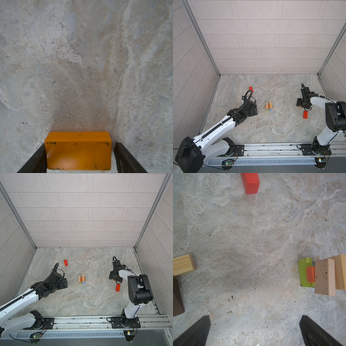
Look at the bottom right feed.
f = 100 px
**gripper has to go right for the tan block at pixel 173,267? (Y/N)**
N.

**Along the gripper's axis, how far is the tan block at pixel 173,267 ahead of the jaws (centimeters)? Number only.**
9.3

